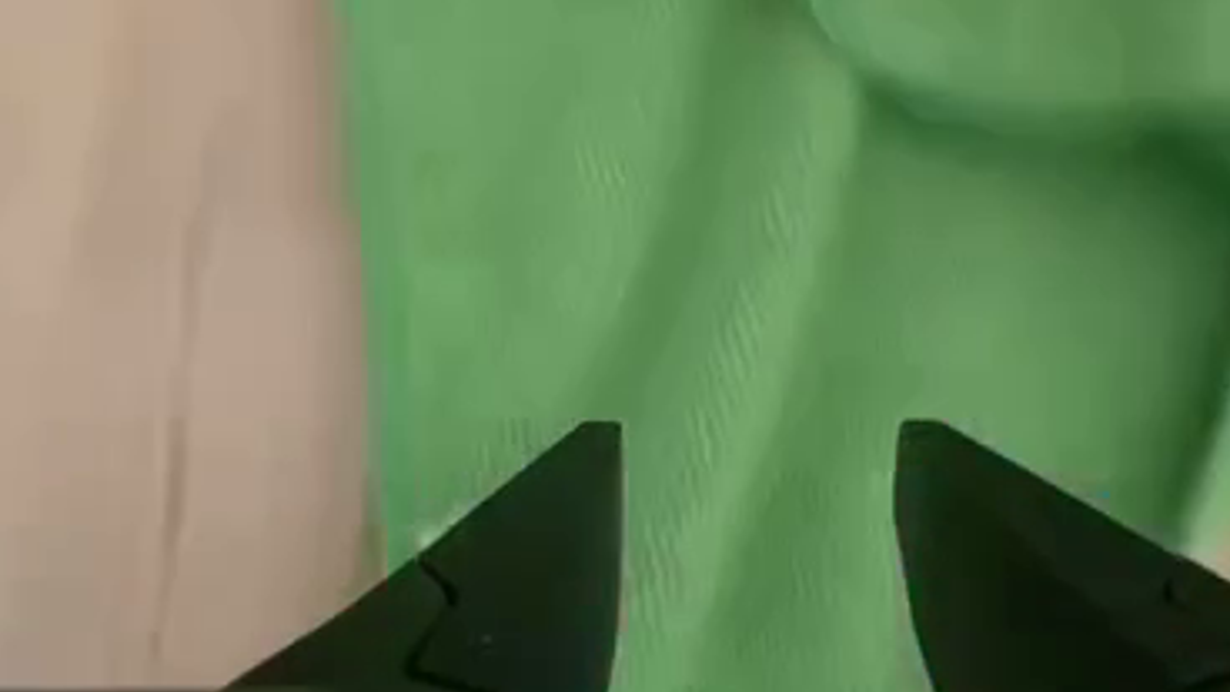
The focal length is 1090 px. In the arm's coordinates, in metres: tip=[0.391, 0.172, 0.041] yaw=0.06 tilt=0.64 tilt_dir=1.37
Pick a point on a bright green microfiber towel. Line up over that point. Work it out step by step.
Bright green microfiber towel: at (917, 98)
Going straight down, the gripper lands at: (675, 492)
Gap right in the picture ≈ 0.040 m
Gap up in the picture ≈ 0.065 m
Picture right, in the arm's axes = (cos(yaw), sin(yaw)) = (cos(0.06), sin(0.06)) = (0.998, 0.060)
Picture up, in the arm's axes = (-sin(yaw), cos(yaw)) = (-0.060, 0.998)
Move = gap right × picture right + gap up × picture up = 0.040 × (0.998, 0.060) + 0.065 × (-0.060, 0.998) = (0.036, 0.067) m
Target = tip + move = (0.391, 0.172) + (0.036, 0.067) = (0.427, 0.239) m
Distance to move = √(0.036² + 0.067²) = 0.076 m
Lined up before the move (within 0.02 m)? 0.076 ≥ 0.02, so no
